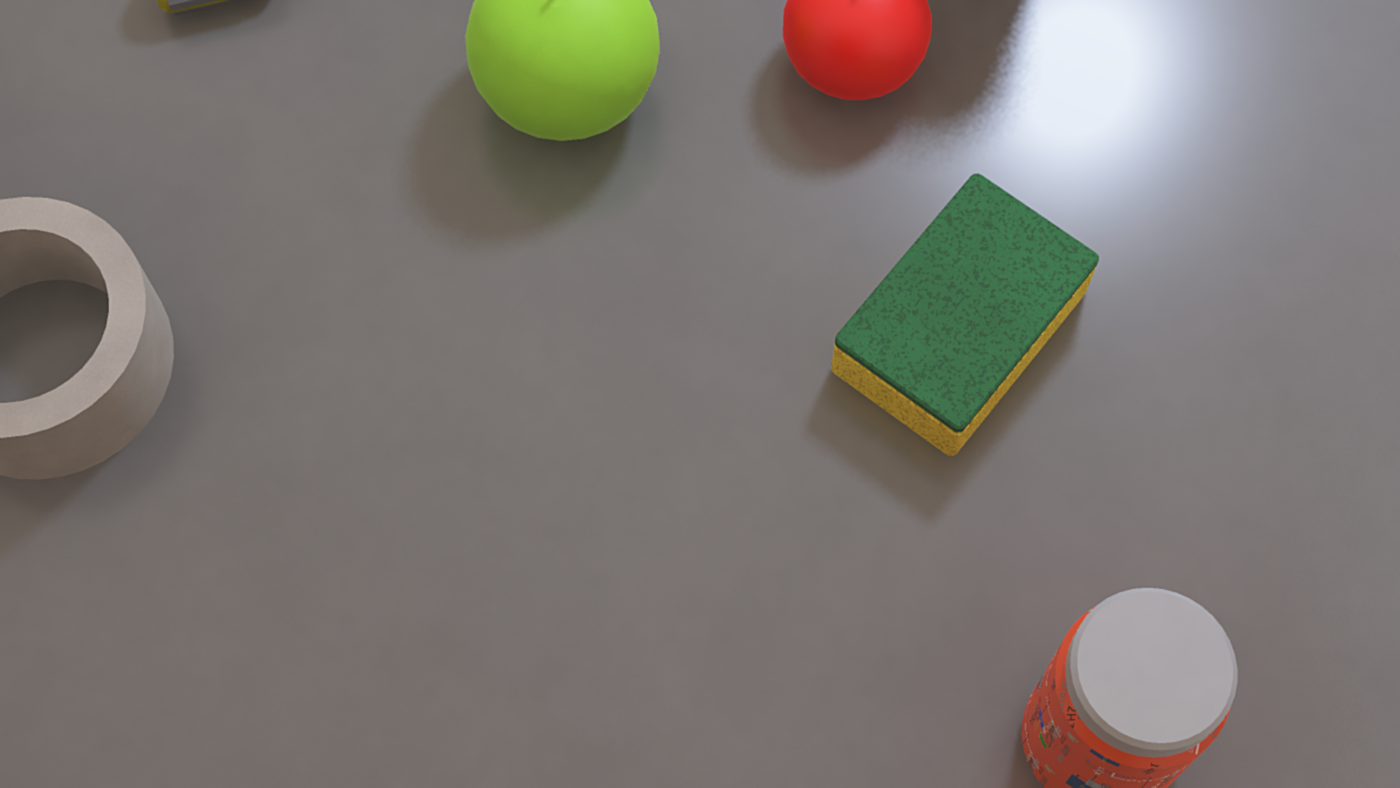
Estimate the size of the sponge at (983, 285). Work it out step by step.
Physical size ≈ 10.3 cm
Endpoints: (884, 409), (1040, 215)
Size in pixels = √((1040 - 884)² + (409 - 215)²) = 249 px
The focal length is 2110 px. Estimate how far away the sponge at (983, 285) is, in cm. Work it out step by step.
Distance from the camera = focal length · physical size / size in pixels = 2110 · 10.3 / 249 = 87.3 cm
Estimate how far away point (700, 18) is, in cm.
94.6
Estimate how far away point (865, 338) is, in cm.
85.0
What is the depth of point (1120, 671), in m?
0.72
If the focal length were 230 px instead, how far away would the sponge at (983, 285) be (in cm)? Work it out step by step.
Distance from the camera = focal length · physical size / size in pixels = 230 · 10.3 / 249 = 9.5 cm
